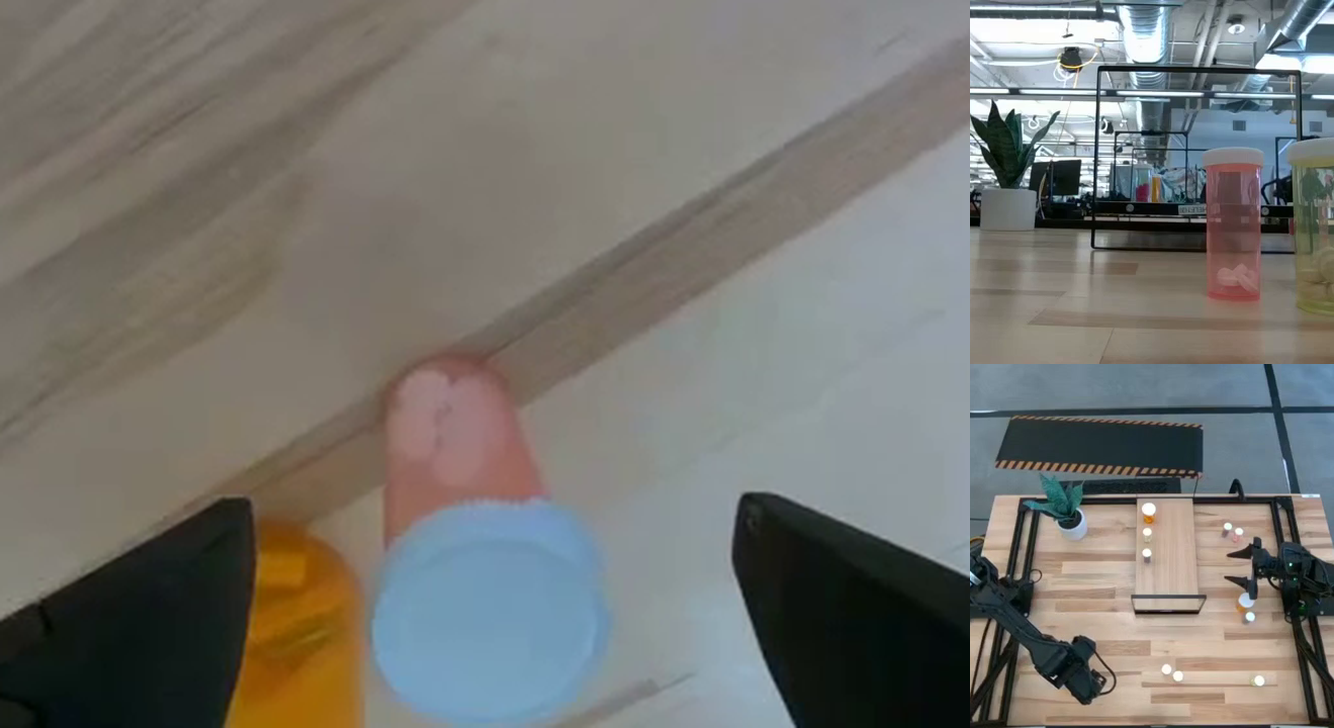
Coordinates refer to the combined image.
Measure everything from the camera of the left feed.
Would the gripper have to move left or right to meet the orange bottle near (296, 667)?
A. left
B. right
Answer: A
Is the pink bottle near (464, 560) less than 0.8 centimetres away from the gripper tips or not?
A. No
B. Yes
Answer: A
